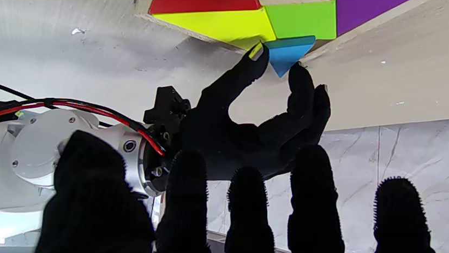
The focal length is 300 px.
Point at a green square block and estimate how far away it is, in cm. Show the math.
Pixel: (298, 19)
Endpoints: (272, 25), (335, 19)
Span in the image = √((335 - 272)² + (25 - 19)²) = 63 px
Actual span ≈ 4.8 cm
Distance from the camera = focal length × actual span / span in the image = 300 × 4.8 / 63 = 22.9 cm
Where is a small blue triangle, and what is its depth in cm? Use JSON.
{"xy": [288, 49], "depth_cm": 25.8}
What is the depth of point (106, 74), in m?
0.433
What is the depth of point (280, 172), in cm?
29.0
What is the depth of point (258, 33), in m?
0.247
